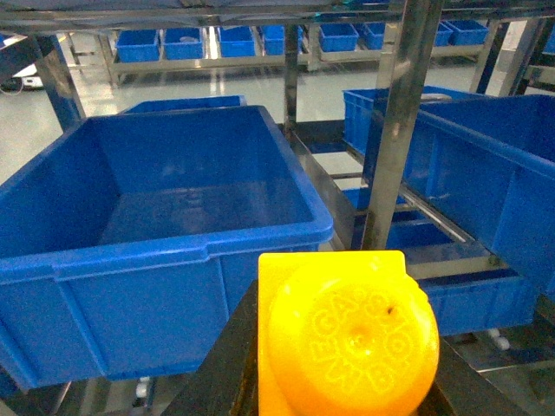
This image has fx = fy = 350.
Between the yellow block located at (347, 339) and the surface at (25, 176), what's the distance?
20.0 inches
Estimate the camera's range to the yellow block located at (347, 339).
2.4 inches
Can you tell how far the surface at (462, 378) is from the camera?
2.5 inches
Find the depth of the surface at (50, 275).
11.0 inches
How far is the surface at (229, 361) from where the picture was taken?
2.6 inches
Could you estimate how far the surface at (512, 83) is from the camera?
44.9 inches
In terms of depth, which comes first from the camera: the surface at (25, 176) or the surface at (420, 52)?
the surface at (420, 52)
Depth of the surface at (249, 260) from the viewer?
12.4 inches
